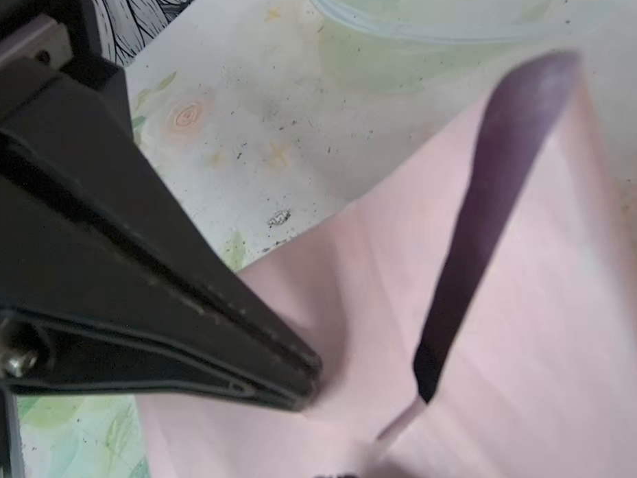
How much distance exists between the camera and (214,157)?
402 millimetres

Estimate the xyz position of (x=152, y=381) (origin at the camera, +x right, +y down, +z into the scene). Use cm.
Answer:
(-3.9, 3.1, 10.9)

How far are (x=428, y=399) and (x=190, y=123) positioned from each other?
1.317 feet

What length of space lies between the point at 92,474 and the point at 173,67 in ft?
1.25

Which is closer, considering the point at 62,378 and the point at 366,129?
the point at 62,378

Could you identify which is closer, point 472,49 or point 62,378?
point 62,378

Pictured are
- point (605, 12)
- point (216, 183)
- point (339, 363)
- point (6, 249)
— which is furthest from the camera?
point (216, 183)

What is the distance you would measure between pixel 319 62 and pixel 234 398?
1.124ft

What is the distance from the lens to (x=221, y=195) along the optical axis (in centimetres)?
37.4

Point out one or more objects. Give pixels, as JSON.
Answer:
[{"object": "narrow slit", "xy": [492, 210]}, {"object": "paper", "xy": [557, 409]}]

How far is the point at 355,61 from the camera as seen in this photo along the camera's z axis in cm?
37.8

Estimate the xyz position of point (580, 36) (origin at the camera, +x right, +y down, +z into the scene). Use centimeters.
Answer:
(16.8, -12.0, 28.8)

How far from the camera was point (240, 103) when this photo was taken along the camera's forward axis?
42.3 cm

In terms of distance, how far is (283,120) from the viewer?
0.38 metres

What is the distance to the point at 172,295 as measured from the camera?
0.09 m

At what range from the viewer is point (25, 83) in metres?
0.10

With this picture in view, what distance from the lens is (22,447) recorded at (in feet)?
1.12

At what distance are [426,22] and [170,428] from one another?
0.34m
